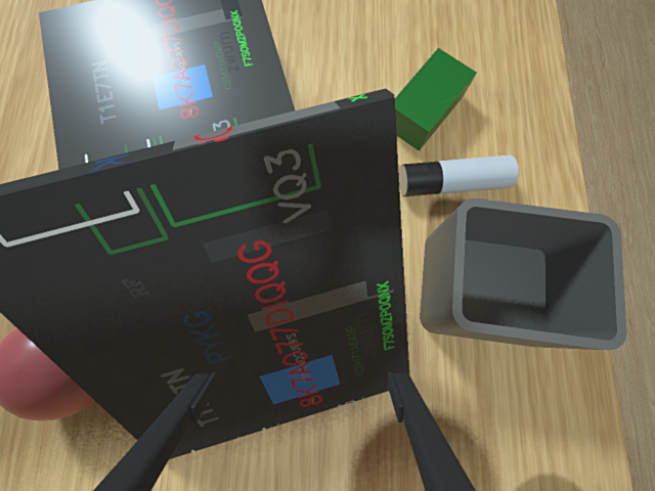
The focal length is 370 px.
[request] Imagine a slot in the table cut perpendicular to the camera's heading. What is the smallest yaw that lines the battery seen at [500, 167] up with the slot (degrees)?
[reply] 5 degrees
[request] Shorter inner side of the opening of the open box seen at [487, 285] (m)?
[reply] 0.056m
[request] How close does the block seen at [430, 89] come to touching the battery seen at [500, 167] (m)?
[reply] 0.014m
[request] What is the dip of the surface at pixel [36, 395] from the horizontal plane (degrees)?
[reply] 34 degrees
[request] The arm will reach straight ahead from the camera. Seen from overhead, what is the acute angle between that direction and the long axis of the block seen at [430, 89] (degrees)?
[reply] 37 degrees
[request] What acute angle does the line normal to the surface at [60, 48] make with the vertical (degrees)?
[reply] 0 degrees
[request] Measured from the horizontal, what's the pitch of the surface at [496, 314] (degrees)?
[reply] 0 degrees
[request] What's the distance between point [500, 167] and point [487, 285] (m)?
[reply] 0.074m
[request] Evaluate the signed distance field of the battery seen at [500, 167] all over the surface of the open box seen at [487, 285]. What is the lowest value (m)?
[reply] 0.023m
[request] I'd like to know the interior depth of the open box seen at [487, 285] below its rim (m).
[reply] 0.056m
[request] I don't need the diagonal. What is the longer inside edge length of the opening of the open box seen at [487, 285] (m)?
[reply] 0.070m
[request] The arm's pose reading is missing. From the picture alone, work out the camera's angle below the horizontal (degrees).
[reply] 76 degrees
